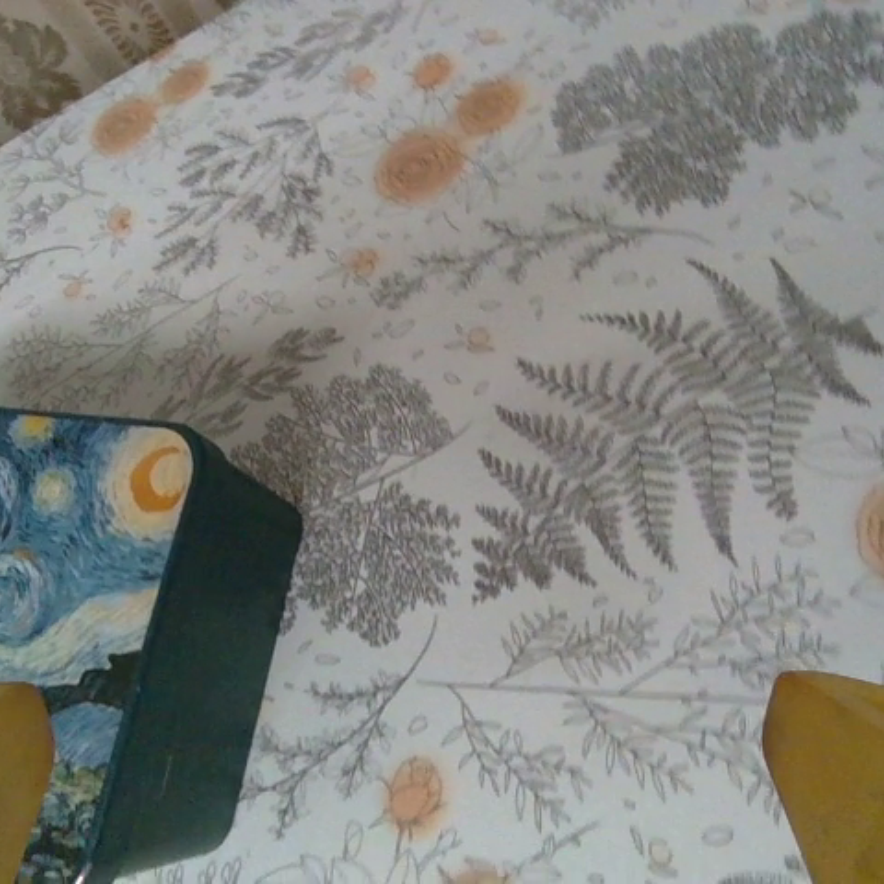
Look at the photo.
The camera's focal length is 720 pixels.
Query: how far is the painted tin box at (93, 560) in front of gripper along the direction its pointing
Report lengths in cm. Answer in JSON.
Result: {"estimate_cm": 10.1}
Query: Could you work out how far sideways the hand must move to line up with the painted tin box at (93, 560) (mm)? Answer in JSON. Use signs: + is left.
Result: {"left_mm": 87}
